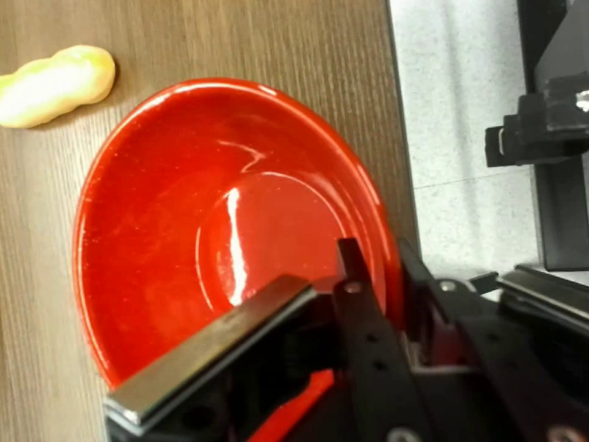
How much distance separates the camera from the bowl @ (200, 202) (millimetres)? 225 millimetres
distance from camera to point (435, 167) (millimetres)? 902 millimetres
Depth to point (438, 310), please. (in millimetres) 112 millimetres
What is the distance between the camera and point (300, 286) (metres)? 0.124 metres
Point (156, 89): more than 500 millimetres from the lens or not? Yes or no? no
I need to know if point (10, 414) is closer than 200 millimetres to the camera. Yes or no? no
